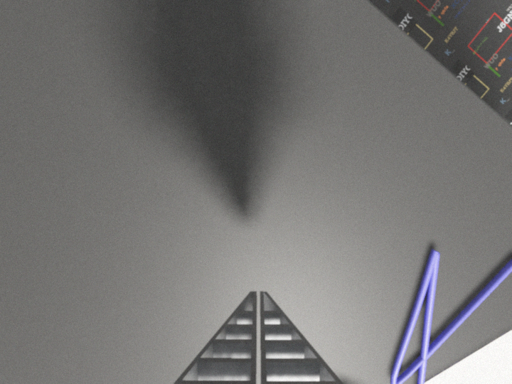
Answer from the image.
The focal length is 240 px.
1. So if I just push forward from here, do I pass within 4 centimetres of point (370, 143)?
No.
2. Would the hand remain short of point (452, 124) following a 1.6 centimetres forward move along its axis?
Yes.
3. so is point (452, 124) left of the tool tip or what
No.
